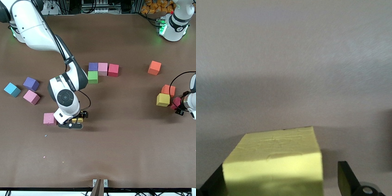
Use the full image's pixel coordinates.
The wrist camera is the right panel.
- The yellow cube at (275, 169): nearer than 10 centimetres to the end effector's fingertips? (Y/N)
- Y
